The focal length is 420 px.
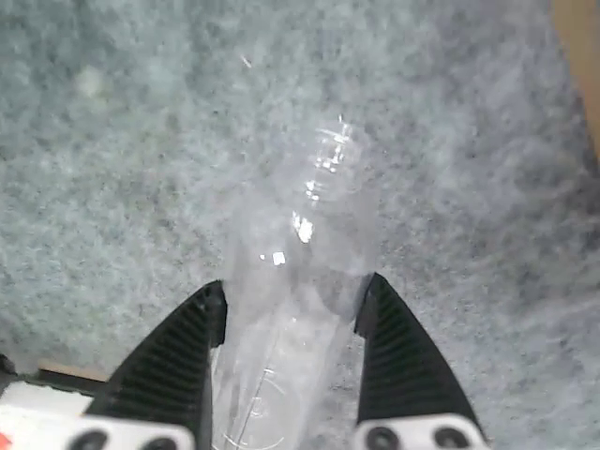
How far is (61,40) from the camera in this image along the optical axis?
0.126 meters

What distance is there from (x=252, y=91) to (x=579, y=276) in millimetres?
130

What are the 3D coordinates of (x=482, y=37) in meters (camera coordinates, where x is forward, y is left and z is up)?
(0.113, -0.046, 0.050)

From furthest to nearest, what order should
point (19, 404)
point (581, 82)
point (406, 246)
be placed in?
point (19, 404)
point (406, 246)
point (581, 82)

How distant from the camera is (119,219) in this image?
6.31 inches

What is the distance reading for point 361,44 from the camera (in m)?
0.118

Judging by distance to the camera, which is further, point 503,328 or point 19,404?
point 19,404

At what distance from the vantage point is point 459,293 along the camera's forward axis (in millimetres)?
162

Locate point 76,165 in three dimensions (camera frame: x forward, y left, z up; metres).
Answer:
(0.149, 0.082, 0.021)

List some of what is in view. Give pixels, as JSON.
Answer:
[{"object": "clear bottle", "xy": [309, 216]}]

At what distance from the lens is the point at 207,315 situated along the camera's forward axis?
115mm

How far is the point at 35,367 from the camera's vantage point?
0.720 feet

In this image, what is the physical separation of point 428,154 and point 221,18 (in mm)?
73

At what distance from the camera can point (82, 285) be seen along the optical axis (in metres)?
0.182

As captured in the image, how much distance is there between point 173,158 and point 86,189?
0.038 metres

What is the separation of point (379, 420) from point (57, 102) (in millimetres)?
134

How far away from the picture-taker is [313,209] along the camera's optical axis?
0.145 m
